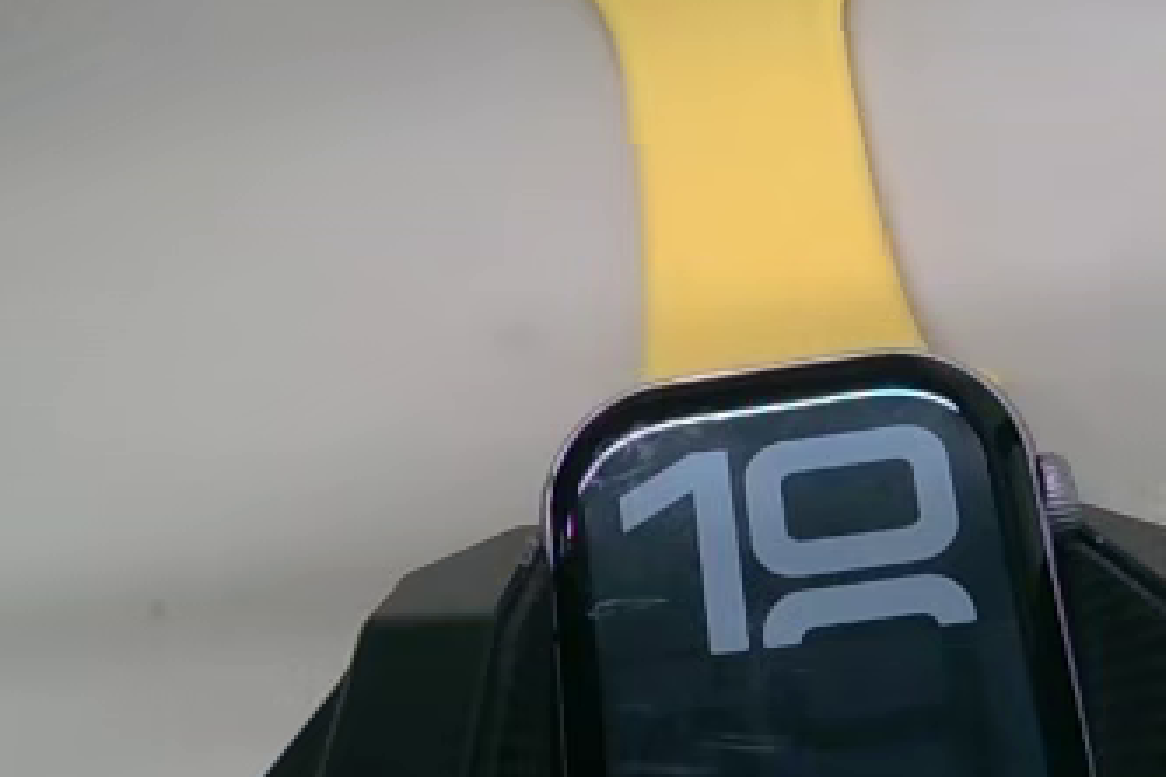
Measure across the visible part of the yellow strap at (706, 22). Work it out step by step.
Physical size ≈ 2.1 cm
Opposite edges: (612, 35), (841, 4)
Size in the image = √((841 - 612)² + (35 - 4)²) = 231 px
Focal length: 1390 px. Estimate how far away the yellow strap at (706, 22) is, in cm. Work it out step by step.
Depth = focal length · physical size / size in the image = 1390 · 2.1 / 231 = 12.6 cm
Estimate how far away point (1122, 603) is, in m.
0.08
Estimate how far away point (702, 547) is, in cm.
9.1
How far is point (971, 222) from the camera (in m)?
0.12
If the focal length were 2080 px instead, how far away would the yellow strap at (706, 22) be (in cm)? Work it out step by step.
Depth = focal length · physical size / size in the image = 2080 · 2.1 / 231 = 18.9 cm
